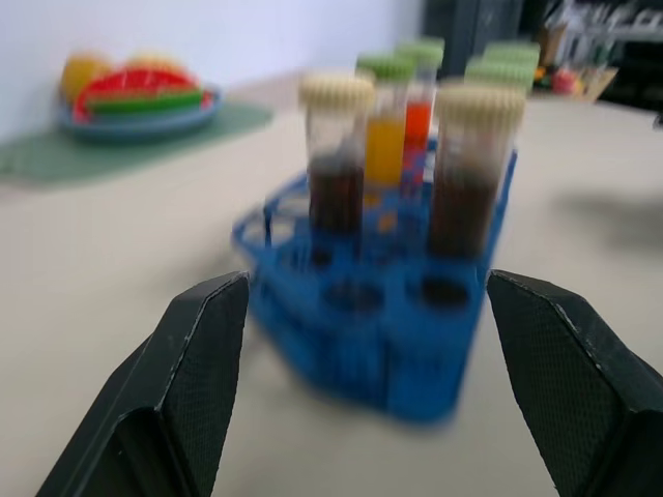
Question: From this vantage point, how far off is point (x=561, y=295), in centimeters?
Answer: 7.6 centimeters.

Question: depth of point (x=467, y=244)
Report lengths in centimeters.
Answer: 19.4 centimeters.

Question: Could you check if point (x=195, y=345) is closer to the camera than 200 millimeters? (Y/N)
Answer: Y.

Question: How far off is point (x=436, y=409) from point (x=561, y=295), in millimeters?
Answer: 108 millimeters.

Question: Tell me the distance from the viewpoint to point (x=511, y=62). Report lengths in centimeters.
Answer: 25.4 centimeters.

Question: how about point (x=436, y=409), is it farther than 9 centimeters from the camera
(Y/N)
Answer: Y.

